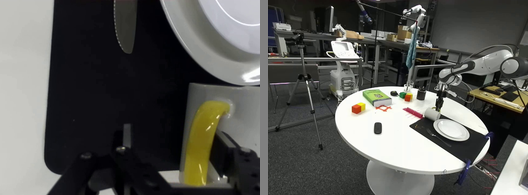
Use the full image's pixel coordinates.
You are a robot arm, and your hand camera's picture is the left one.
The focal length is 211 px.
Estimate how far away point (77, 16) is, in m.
0.171
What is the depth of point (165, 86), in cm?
21.3
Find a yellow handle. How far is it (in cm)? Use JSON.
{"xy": [201, 145], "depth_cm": 16.4}
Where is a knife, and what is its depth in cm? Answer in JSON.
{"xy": [125, 27], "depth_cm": 18.7}
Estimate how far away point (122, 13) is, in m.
0.183
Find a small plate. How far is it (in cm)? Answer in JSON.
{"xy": [254, 34], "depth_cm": 20.9}
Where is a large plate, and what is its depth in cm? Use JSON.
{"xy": [238, 69], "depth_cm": 21.2}
